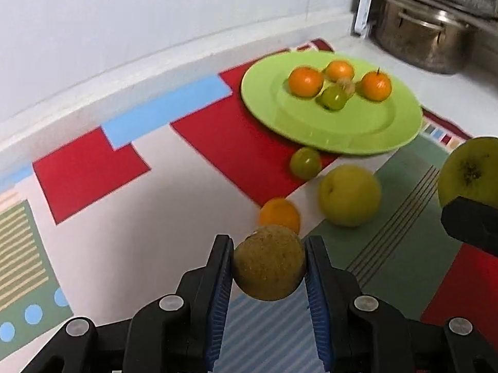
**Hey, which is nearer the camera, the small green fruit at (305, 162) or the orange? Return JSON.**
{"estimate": "orange"}

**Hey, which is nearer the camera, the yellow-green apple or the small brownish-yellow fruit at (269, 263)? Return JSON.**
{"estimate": "small brownish-yellow fruit"}

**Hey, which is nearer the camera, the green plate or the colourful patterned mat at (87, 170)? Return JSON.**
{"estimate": "colourful patterned mat"}

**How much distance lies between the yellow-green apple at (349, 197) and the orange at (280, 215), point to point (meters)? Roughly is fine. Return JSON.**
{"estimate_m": 0.05}

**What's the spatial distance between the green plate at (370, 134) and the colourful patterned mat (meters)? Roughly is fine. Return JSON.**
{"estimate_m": 0.29}

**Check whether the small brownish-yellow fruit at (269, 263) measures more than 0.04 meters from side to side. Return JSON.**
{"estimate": false}

